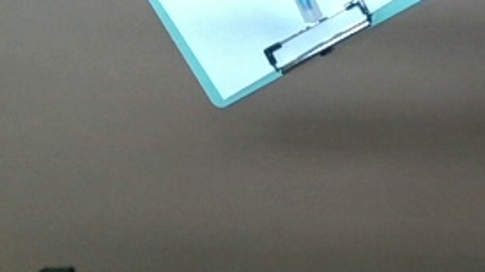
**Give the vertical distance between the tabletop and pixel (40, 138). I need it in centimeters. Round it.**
It's 0 centimetres up.

